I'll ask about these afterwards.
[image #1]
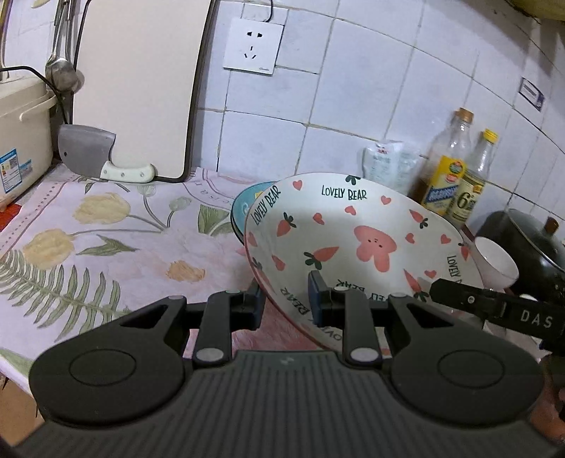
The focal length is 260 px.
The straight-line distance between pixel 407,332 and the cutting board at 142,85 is 477 mm.
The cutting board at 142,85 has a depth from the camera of 356 mm.
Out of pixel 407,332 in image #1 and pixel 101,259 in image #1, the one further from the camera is pixel 101,259 in image #1.
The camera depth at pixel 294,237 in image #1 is 209 mm.
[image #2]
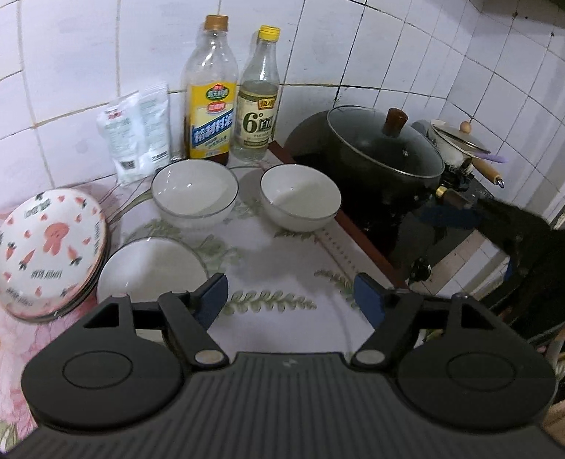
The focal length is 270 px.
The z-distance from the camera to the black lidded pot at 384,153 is 420 mm.
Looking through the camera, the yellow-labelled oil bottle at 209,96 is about 360 mm away.
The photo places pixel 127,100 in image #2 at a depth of 325 mm.
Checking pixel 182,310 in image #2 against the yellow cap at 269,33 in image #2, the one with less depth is pixel 182,310 in image #2.
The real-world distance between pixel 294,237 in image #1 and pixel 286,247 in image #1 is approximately 16 mm.
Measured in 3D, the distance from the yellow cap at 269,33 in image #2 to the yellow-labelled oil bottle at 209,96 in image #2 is 137 mm.
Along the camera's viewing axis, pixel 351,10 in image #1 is 326 mm out.
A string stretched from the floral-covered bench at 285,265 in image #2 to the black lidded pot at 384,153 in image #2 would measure 245 mm.
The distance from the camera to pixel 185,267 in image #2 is 300 mm.
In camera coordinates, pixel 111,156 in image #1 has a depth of 407 mm.
